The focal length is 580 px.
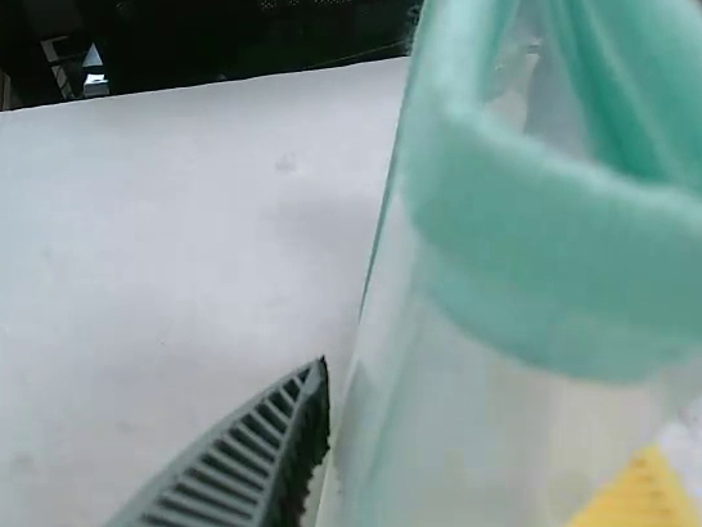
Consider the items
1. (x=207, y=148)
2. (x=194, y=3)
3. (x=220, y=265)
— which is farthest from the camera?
(x=194, y=3)

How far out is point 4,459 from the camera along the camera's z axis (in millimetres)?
247

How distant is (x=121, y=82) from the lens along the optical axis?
2.071 feet

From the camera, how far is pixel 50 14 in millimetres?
1223

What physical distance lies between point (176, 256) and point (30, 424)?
11.1cm

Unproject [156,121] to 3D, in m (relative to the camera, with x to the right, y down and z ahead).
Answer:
(-0.139, -0.102, 0.420)

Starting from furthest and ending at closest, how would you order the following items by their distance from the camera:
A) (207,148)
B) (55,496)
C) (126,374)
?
1. (207,148)
2. (126,374)
3. (55,496)

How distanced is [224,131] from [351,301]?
17.9 cm

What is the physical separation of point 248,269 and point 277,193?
0.066 meters

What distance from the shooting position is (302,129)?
16.33 inches

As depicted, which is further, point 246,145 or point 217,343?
point 246,145

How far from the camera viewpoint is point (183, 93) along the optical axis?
445 millimetres

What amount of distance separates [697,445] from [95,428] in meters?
0.260

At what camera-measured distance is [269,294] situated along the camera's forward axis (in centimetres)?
30.8

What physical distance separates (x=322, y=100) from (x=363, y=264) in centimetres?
17.2

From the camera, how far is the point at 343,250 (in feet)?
1.088

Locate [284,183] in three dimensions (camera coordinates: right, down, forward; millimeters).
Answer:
(-42, -52, 373)

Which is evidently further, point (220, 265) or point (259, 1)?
point (259, 1)

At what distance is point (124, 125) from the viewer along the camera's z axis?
16.36 inches

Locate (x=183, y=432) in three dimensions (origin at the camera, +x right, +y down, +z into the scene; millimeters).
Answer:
(-73, 73, 254)

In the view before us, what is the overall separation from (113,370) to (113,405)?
0.063 feet

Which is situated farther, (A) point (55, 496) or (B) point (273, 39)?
(B) point (273, 39)

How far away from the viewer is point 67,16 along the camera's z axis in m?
1.243
